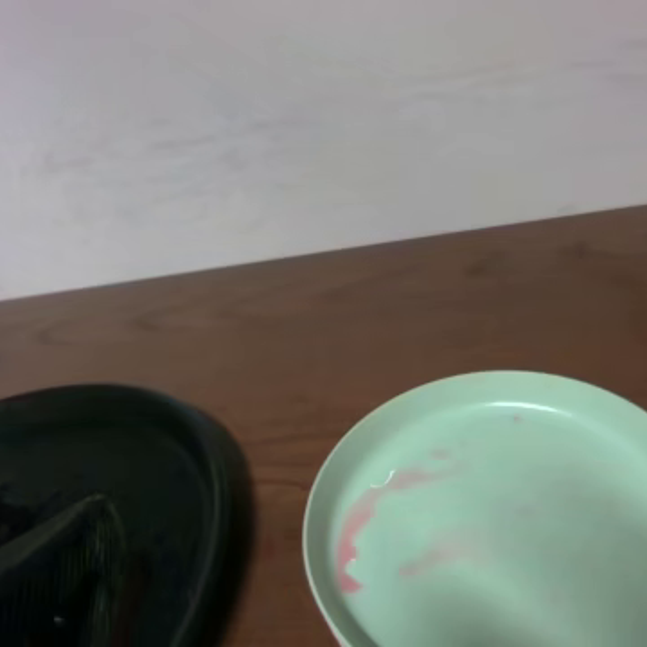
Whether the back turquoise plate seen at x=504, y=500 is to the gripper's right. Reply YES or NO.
YES
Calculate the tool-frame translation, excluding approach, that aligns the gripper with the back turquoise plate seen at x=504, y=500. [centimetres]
5.3cm to the right; 12.8cm down
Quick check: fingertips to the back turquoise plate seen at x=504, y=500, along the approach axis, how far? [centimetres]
15.3cm
